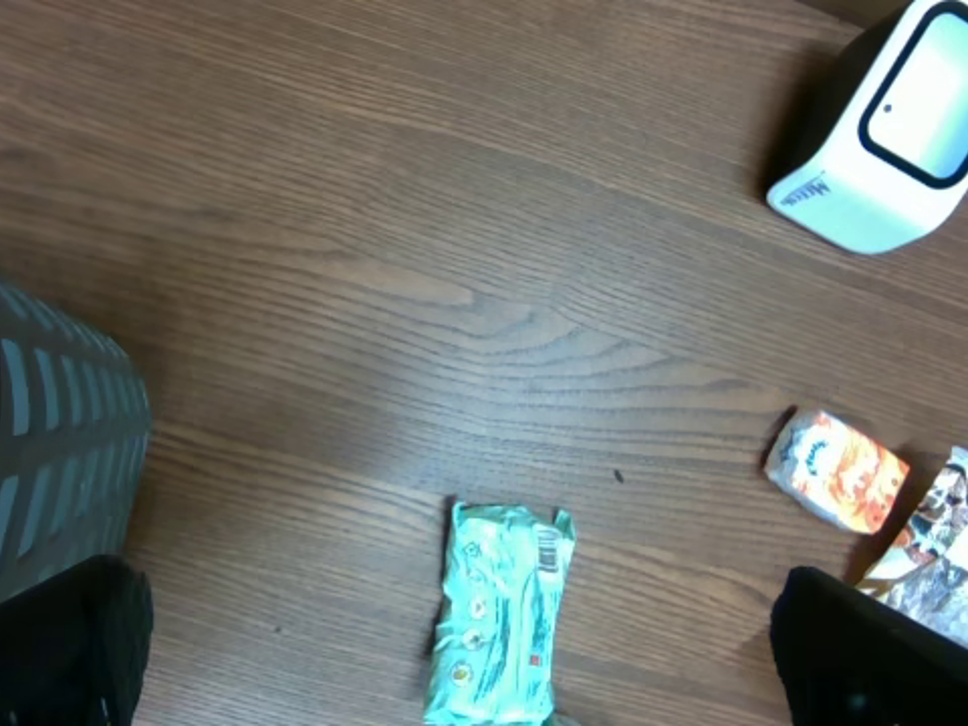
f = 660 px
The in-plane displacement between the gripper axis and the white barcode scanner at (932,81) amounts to 26.4 centimetres to the right and 5.5 centimetres up.
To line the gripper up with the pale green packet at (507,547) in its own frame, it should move 3.0 centimetres to the right and 18.2 centimetres down.
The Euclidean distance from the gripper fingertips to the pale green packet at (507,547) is 28.4 centimetres.
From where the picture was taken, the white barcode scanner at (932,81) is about 35.8 centimetres away.
